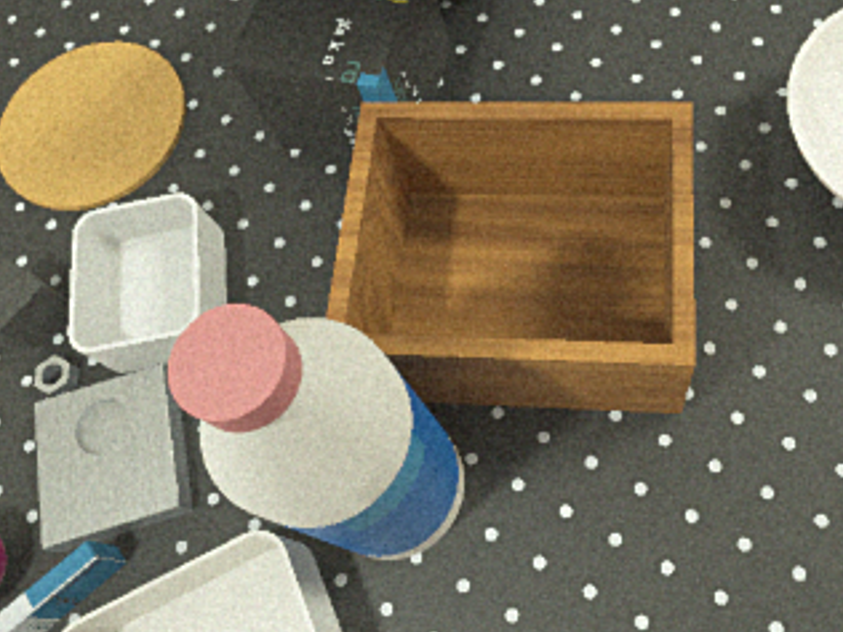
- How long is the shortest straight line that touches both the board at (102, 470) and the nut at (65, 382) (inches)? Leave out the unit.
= 0.2
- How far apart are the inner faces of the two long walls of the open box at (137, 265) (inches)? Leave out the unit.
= 2.2
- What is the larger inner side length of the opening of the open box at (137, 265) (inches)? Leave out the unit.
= 2.7
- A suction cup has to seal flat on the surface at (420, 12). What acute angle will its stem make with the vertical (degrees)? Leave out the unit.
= 89
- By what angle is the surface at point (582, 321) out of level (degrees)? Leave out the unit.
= 0
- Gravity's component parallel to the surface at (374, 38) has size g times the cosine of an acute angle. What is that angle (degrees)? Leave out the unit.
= 89
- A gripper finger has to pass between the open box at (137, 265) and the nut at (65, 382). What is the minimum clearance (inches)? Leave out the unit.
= 0.5
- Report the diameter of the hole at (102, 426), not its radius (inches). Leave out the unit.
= 1.0
